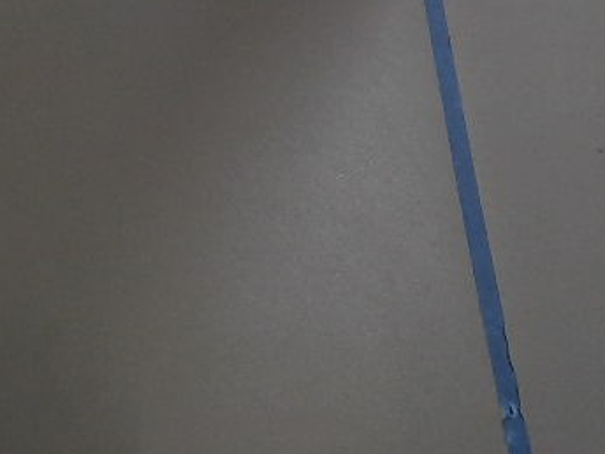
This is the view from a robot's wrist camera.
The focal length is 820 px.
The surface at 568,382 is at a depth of thirty-three centimetres.
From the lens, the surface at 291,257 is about thirty-two centimetres away.
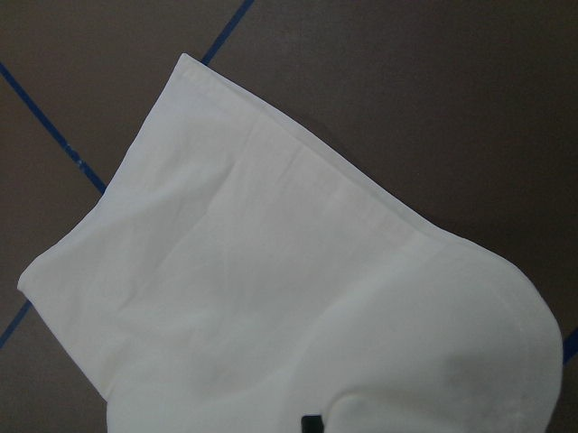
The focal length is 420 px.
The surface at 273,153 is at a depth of thirty-seven centimetres.
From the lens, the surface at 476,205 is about thirty-one centimetres away.
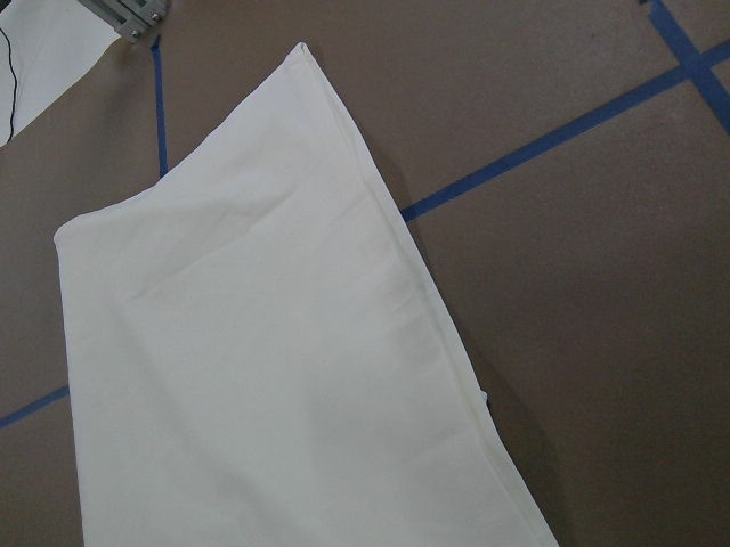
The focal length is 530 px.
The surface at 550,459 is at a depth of twenty-six centimetres.
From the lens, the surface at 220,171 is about forty-six centimetres away.
